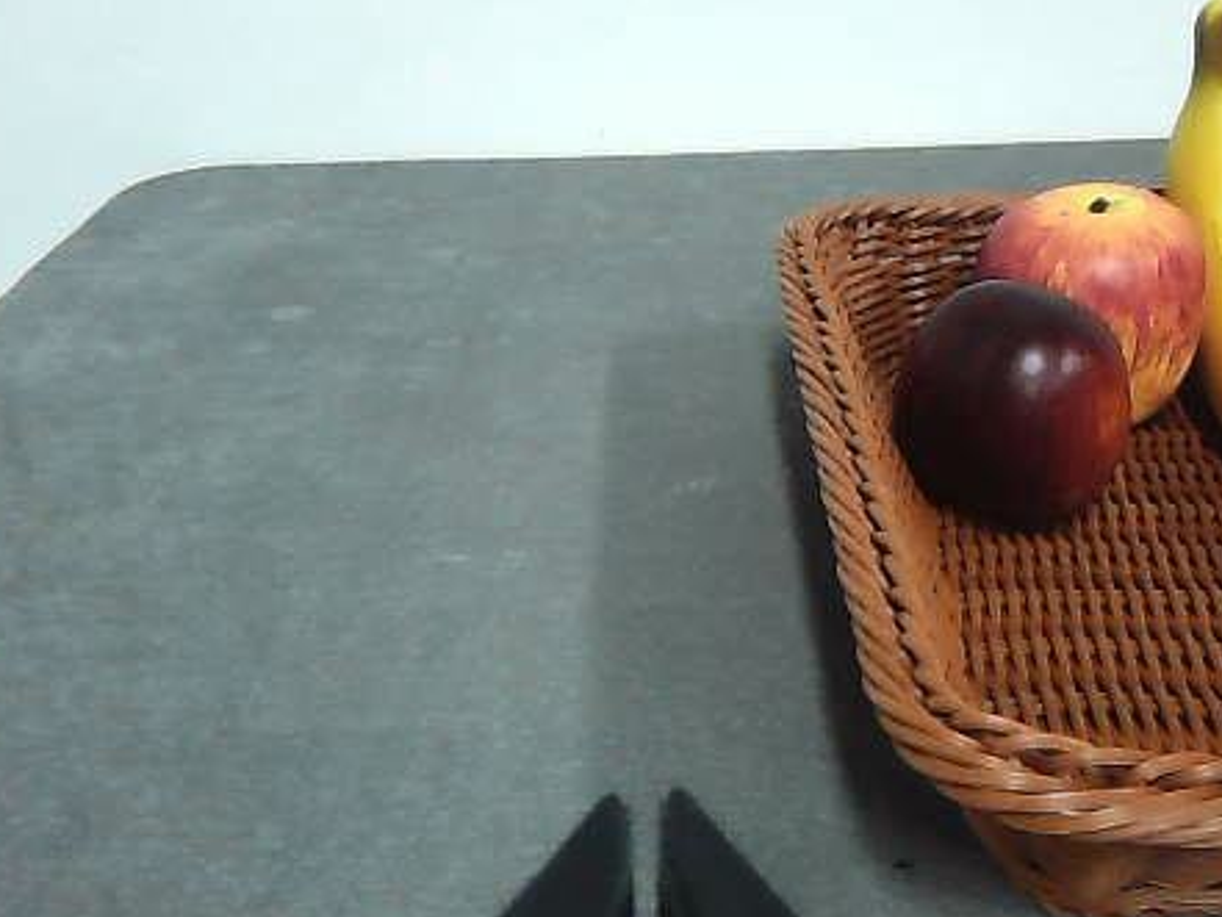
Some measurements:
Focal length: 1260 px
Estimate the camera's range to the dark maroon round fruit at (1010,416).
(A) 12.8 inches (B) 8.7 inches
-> A
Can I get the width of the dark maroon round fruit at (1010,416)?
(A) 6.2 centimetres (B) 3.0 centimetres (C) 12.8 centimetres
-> A
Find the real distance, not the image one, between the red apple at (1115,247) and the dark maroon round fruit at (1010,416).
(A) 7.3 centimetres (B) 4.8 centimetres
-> A
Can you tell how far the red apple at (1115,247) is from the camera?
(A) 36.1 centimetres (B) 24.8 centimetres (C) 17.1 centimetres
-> A
